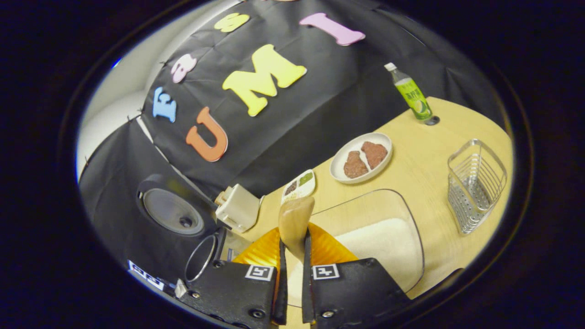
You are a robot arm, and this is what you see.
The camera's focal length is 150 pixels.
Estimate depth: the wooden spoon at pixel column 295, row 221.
103mm
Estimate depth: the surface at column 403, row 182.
258mm
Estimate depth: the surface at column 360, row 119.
568mm
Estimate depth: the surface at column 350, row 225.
274mm
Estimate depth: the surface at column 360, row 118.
566mm
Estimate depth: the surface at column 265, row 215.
576mm
